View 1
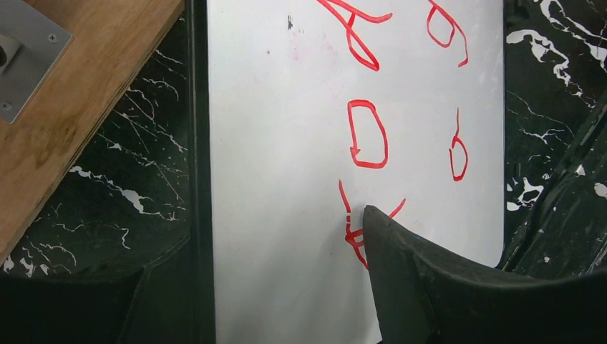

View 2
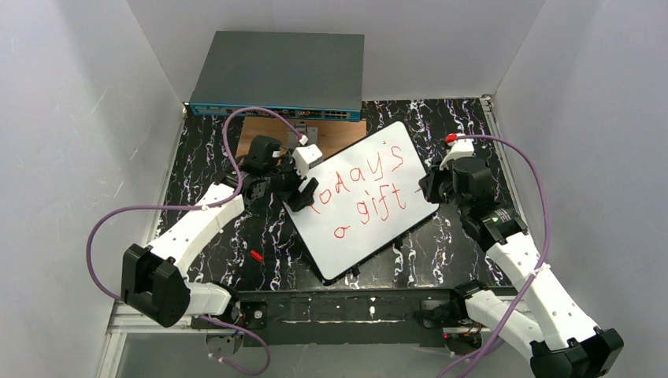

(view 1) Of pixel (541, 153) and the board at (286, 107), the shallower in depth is the board at (286, 107).
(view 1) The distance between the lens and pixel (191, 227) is 10.8 centimeters.
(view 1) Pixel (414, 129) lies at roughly 17.8 centimeters from the camera.
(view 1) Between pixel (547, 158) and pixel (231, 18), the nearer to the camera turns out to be pixel (231, 18).
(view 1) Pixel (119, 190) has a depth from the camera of 29.8 centimeters.
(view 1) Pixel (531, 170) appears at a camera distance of 30.9 centimeters.
